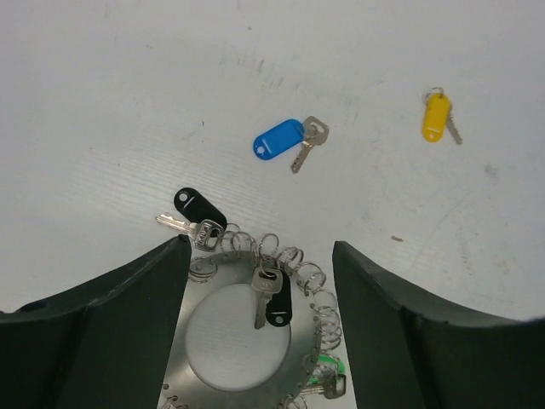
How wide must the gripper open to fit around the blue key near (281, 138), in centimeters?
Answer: approximately 2.1 cm
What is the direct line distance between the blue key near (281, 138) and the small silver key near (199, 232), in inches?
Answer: approximately 4.1 in
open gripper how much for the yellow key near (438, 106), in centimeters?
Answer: approximately 2.4 cm
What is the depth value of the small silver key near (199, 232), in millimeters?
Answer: approximately 267 mm
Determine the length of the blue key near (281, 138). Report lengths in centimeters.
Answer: approximately 4.8 cm
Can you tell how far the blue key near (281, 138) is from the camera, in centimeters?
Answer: approximately 28.5 cm
